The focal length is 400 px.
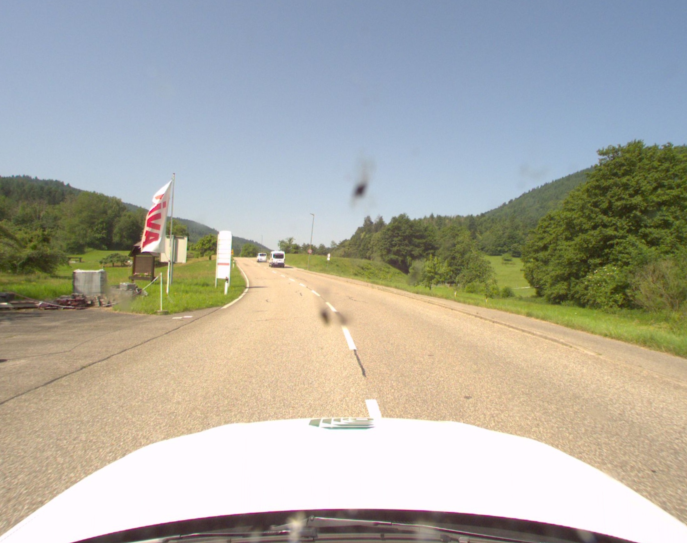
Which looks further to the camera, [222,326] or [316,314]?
[316,314]

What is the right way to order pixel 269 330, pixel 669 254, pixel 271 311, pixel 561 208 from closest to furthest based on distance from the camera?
pixel 269 330 → pixel 271 311 → pixel 669 254 → pixel 561 208

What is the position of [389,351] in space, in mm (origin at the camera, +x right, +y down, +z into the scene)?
(834, 1437, 7294)

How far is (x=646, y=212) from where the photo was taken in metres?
46.8

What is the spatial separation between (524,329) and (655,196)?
45.6m

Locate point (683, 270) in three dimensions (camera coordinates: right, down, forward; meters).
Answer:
(31.48, -0.11, 37.48)

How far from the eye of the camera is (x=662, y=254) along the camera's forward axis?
38539mm

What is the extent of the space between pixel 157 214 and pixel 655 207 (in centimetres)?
5018

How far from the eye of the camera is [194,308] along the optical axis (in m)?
14.2

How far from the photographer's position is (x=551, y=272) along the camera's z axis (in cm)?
5677

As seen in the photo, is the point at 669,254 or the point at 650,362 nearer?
the point at 650,362

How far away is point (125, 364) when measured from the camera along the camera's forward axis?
6.15 m

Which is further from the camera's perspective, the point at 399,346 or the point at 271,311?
the point at 271,311

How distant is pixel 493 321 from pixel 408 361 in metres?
4.98

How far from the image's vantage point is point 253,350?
739cm

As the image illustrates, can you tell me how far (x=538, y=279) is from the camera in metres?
60.7

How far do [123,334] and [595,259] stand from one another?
50.9m

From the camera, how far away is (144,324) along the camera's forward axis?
419 inches

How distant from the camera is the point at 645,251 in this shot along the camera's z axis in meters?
40.8

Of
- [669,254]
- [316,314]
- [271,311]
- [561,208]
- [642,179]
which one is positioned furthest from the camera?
[561,208]

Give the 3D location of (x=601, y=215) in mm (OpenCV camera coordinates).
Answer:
(29663, -6352, 46344)

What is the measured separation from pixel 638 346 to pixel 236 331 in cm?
841

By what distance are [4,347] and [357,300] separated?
11791 millimetres
